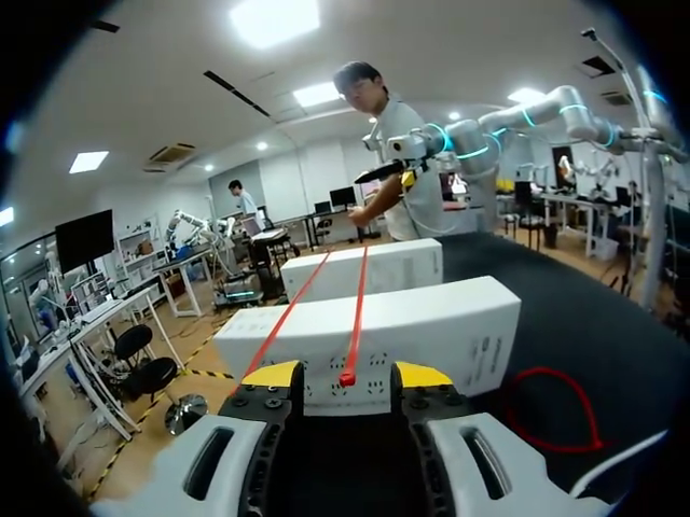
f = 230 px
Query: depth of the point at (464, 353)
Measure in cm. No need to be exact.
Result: Depth: 17 cm.
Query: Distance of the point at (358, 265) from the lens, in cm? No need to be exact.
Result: Around 38 cm.
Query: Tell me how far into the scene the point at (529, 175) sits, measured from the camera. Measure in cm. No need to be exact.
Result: Looks like 397 cm.
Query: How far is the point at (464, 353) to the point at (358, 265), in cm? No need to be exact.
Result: roughly 24 cm
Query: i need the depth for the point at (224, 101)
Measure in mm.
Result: The point at (224, 101) sits about 1968 mm away.
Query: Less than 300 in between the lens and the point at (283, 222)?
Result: Yes.
